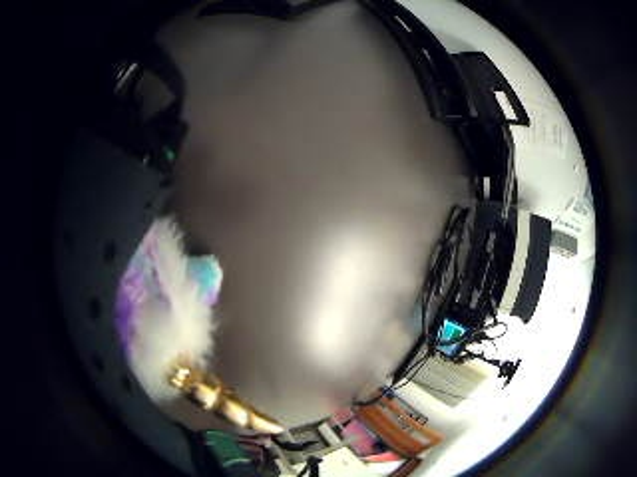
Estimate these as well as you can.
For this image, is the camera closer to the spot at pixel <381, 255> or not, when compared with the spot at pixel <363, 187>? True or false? false
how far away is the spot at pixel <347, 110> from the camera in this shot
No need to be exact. Maybe 7cm.
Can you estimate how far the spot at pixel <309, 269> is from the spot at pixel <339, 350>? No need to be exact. 9cm or so.
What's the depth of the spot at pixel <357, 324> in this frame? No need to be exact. The spot at pixel <357, 324> sits about 11cm away.
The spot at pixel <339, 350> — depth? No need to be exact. Looks like 11cm.
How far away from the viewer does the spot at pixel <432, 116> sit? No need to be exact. That's 12cm.
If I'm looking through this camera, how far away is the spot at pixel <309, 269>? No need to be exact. Maybe 8cm.
